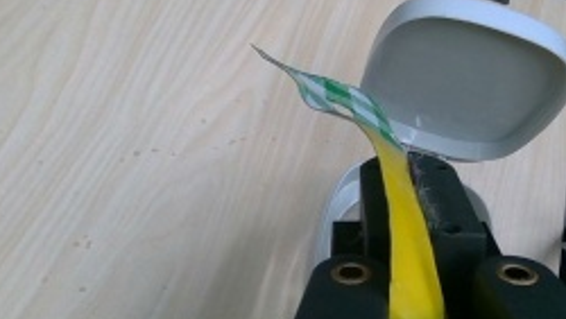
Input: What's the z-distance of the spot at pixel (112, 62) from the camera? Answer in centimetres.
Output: Close to 34.9 cm.
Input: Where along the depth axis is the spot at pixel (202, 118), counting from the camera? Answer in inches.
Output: The spot at pixel (202, 118) sits about 13.2 in away.
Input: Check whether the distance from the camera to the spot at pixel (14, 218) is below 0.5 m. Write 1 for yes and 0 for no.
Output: 1
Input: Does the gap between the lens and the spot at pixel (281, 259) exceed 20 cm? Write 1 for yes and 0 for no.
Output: 1
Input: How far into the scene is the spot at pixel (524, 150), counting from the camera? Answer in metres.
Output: 0.341 m, roughly.
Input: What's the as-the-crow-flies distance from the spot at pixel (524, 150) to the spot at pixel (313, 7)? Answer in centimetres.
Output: approx 19.4 cm
